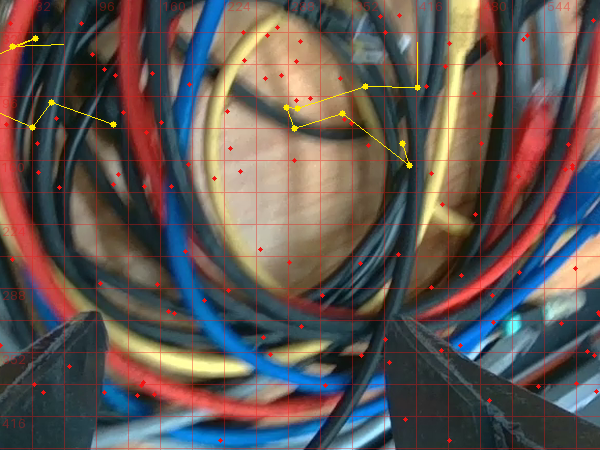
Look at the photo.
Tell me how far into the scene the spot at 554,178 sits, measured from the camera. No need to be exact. 29 centimeters
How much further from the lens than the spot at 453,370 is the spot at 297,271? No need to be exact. 16 centimeters
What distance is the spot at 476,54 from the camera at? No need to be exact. 29 centimeters
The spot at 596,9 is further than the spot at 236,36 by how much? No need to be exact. 4 centimeters
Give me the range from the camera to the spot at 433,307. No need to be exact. 27 centimeters
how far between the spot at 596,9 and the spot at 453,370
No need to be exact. 23 centimeters
